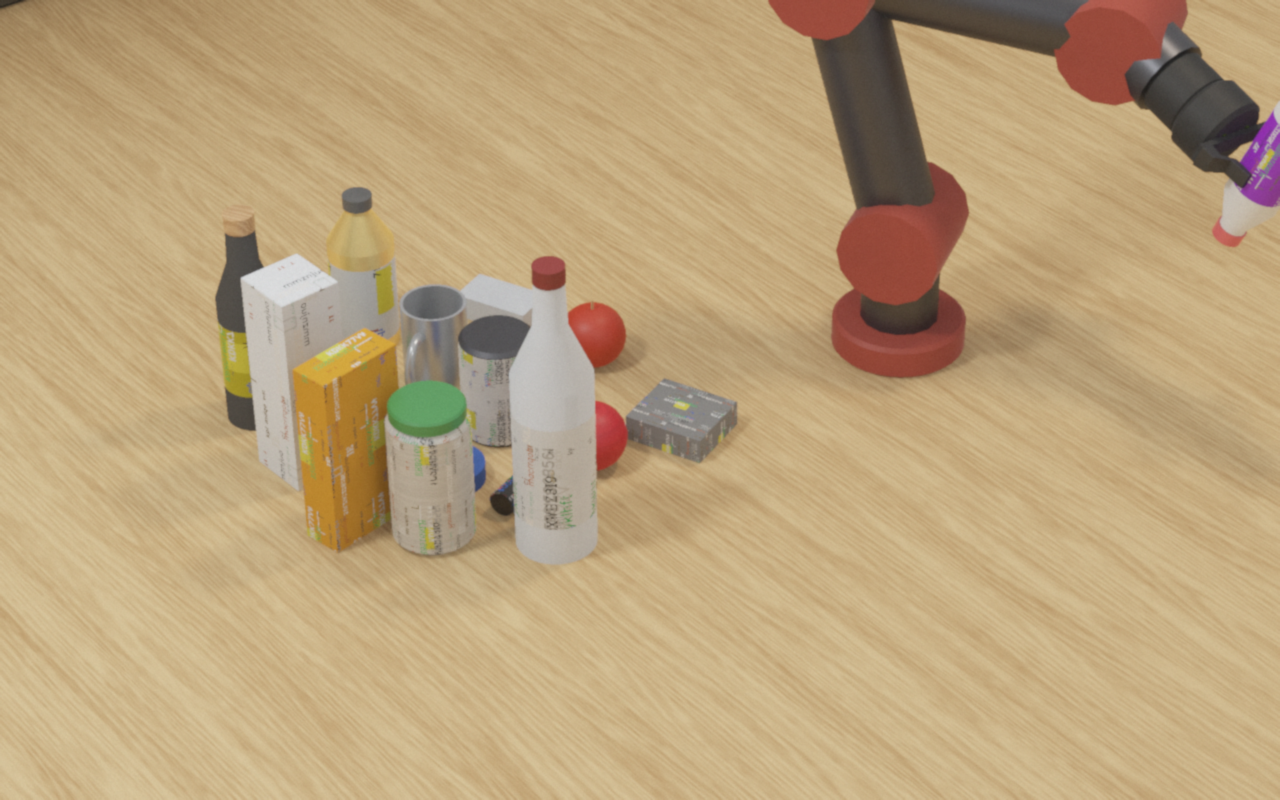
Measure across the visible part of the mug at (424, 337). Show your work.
Actual span ≈ 5.4 cm
Edges: (402, 337), (457, 337)
Span in pixels = 457 − 402 = 55 px
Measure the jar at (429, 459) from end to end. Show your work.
Actual span ≈ 16.2 cm
Edges: (425, 381), (434, 554)
Span in pixels = √((434 − 425)² + (554 − 381)²) = 173 px
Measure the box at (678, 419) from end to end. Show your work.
Actual span ≈ 9.1 cm
Edges: (636, 405), (725, 435)
Span in pixels = √((725 − 636)² + (435 − 405)²) = 94 px
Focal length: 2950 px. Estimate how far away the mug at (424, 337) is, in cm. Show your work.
Depth = focal length × actual span / span in pixels = 2950 × 5.4 / 55 = 289.6 cm
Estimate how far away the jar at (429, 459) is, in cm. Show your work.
Depth = focal length × actual span / span in pixels = 2950 × 16.2 / 173 = 276.2 cm
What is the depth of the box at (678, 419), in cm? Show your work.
Depth = focal length × actual span / span in pixels = 2950 × 9.1 / 94 = 285.6 cm
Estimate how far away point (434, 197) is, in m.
3.232
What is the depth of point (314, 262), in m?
3.125
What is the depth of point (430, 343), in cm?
286.6
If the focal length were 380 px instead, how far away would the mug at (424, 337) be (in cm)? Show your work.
Depth = focal length × actual span / span in pixels = 380 × 5.4 / 55 = 37.3 cm
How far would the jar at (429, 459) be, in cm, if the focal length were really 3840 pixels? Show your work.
Depth = focal length × actual span / span in pixels = 3840 × 16.2 / 173 = 359.6 cm
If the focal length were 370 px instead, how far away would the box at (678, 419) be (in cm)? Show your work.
Depth = focal length × actual span / span in pixels = 370 × 9.1 / 94 = 35.8 cm
